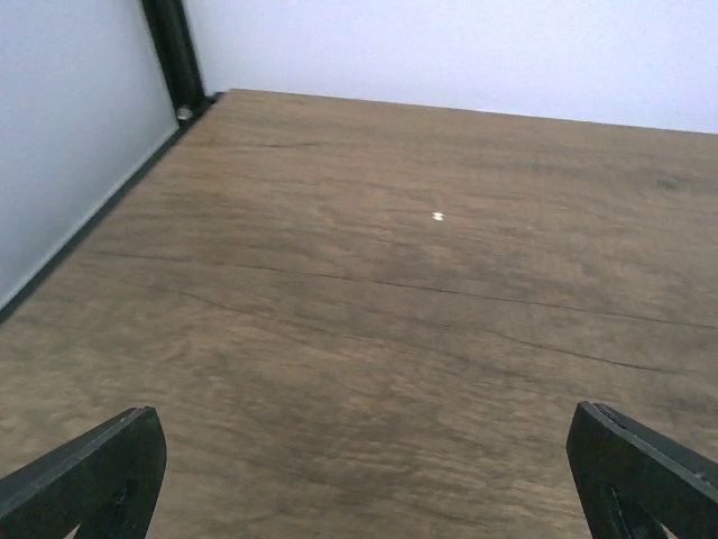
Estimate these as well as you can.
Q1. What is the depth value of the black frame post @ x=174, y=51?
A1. Around 408 mm.

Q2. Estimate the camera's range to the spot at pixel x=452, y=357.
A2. Around 213 mm.

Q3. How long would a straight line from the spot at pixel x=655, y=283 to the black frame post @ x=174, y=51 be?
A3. Around 436 mm.

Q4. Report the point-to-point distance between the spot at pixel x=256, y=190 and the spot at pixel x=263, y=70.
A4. Around 191 mm.

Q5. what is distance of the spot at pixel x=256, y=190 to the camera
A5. Around 312 mm.

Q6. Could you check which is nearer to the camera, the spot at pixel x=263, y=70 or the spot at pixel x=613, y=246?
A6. The spot at pixel x=613, y=246.

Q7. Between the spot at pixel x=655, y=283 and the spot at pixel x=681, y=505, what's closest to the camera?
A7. The spot at pixel x=681, y=505.

